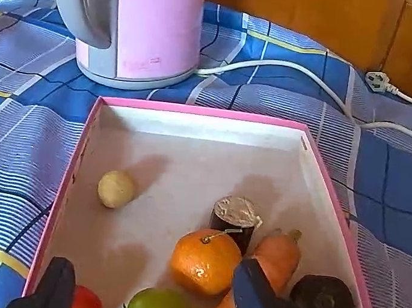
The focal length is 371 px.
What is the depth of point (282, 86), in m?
0.403
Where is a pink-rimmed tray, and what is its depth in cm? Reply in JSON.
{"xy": [198, 111], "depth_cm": 31.3}
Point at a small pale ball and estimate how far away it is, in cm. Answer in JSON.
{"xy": [116, 188], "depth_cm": 24.6}
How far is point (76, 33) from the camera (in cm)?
31.3
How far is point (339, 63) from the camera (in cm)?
46.0
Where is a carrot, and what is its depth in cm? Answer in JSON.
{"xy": [278, 254], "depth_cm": 20.5}
